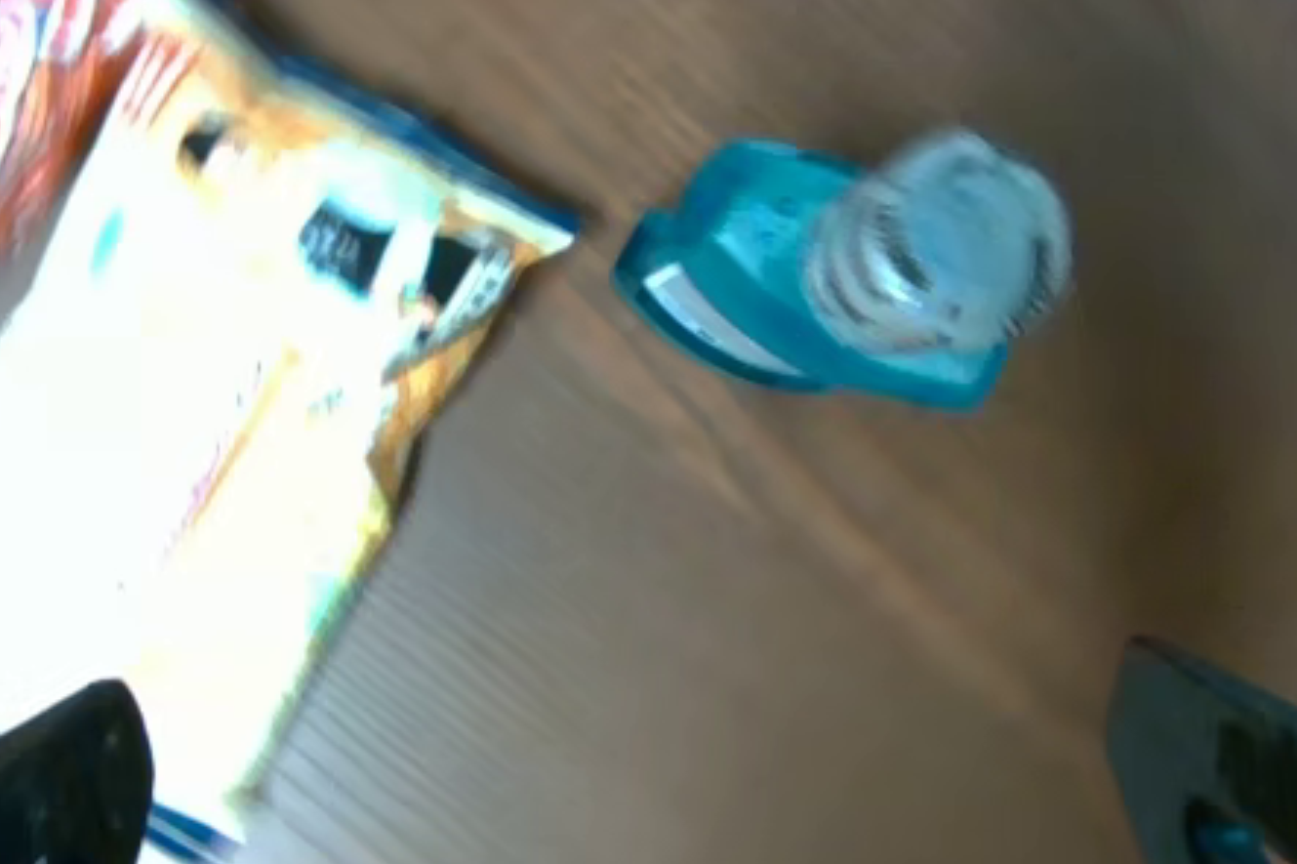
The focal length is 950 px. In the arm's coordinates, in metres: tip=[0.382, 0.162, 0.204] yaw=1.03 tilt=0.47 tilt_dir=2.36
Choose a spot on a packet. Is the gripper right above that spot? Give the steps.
Packet: pixel (130, 514)
Going straight down, the gripper lands at: (521, 518)
Gap right in the image ≈ -0.109 m
Gap up in the image ≈ 0.006 m
Image right, in the arm's axes = (cos(yaw), sin(yaw)) = (cos(1.03), sin(1.03)) = (0.515, 0.857)
Image up, in the arm's axes = (-sin(yaw), cos(yaw)) = (-0.857, 0.515)
Move = gap right × image right + gap up × image up = -0.109 × (0.515, 0.857) + 0.006 × (-0.857, 0.515) = (-0.061, -0.090) m
Target = tip + move = (0.382, 0.162) + (-0.061, -0.090) = (0.321, 0.072) m
Length of the move = √((-0.061)² + (-0.090)²) = 0.109 m
Lined up (within 0.02 m)? 0.109 ≥ 0.02, so no
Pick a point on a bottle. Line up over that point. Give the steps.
Bottle: pixel (827, 276)
Going straight down, the gripper lands at: (521, 518)
Gap right in the image ≈ 0.046 m
Gap up in the image ≈ 0.057 m
Image right, in the arm's axes = (cos(yaw), sin(yaw)) = (cos(1.03), sin(1.03)) = (0.515, 0.857)
Image up, in the arm's axes = (-sin(yaw), cos(yaw)) = (-0.857, 0.515)
Move = gap right × image right + gap up × image up = 0.046 × (0.515, 0.857) + 0.057 × (-0.857, 0.515) = (-0.025, 0.069) m
Target = tip + move = (0.382, 0.162) + (-0.025, 0.069) = (0.357, 0.231) m
Length of the move = √((-0.025)² + 0.069²) = 0.073 m
Lined up before the move (within 0.02 m)? 0.073 ≥ 0.02, so no
